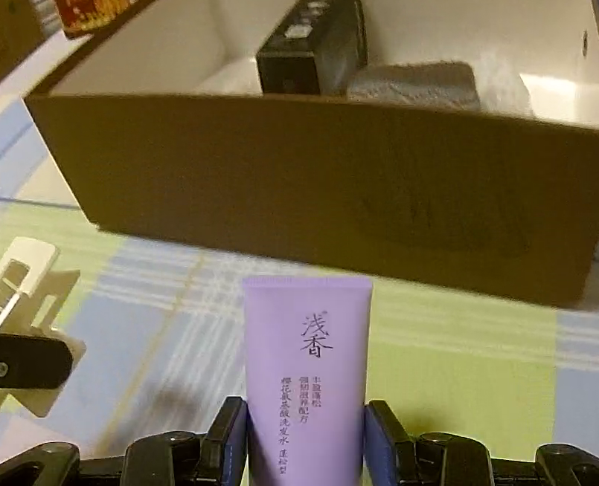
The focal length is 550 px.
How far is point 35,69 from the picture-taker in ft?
2.122

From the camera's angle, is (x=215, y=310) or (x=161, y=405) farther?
(x=215, y=310)

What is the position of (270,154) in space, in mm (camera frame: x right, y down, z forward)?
(-15, -45, 282)

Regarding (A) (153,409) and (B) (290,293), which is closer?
(B) (290,293)

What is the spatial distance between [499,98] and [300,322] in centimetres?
30.5

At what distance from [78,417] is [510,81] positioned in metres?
0.382

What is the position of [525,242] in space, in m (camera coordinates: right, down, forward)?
(0.113, -0.001, 0.263)

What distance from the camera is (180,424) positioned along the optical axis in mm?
278

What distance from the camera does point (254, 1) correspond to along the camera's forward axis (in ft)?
1.597

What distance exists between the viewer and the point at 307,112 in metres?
0.253

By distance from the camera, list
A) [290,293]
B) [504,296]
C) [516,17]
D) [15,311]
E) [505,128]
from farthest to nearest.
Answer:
[516,17] > [504,296] > [505,128] > [15,311] > [290,293]

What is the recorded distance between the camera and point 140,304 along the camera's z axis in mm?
344

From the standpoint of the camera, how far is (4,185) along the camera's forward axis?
47.6 cm

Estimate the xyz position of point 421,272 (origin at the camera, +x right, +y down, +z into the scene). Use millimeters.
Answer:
(69, 16, 310)

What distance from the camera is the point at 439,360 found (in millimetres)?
281

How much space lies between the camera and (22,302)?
19.7 cm

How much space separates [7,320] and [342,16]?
33.4 cm

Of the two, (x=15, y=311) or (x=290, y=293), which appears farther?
(x=15, y=311)

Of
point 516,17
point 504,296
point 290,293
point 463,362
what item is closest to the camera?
point 290,293

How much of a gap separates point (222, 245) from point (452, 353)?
16.1 cm

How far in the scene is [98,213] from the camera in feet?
1.276

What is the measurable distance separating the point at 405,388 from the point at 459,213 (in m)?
0.092

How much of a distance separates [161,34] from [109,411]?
12.26 inches
